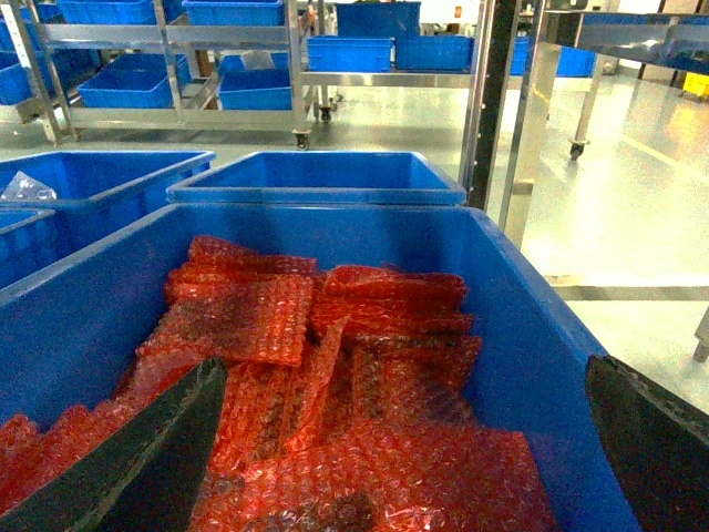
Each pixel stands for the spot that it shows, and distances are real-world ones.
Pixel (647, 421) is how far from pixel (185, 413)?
approx 84 millimeters
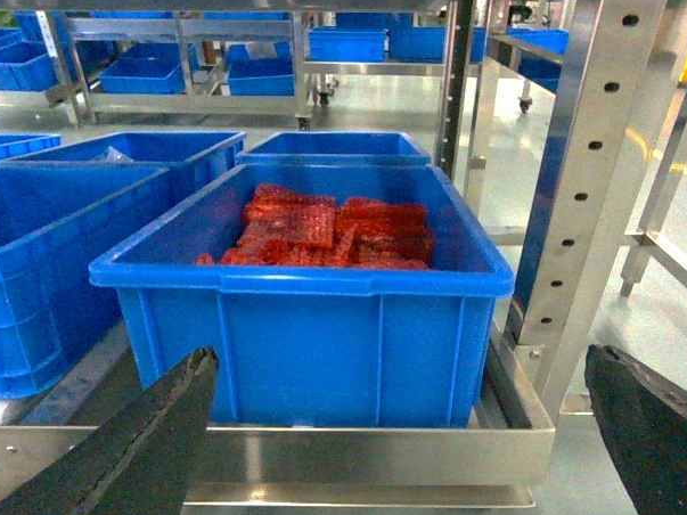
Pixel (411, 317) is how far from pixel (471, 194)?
approx 757 millimeters
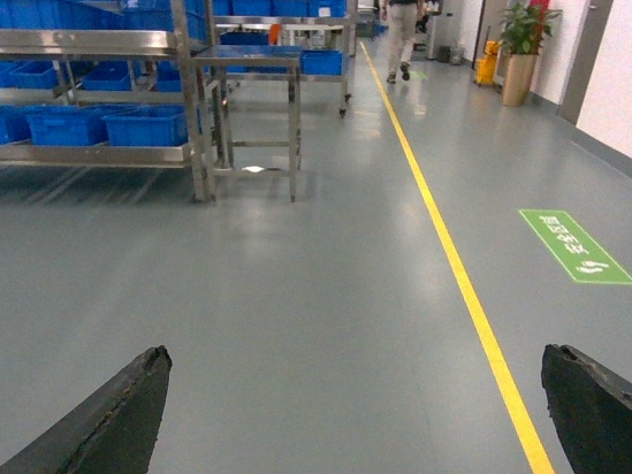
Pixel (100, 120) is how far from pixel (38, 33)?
approx 496 millimeters
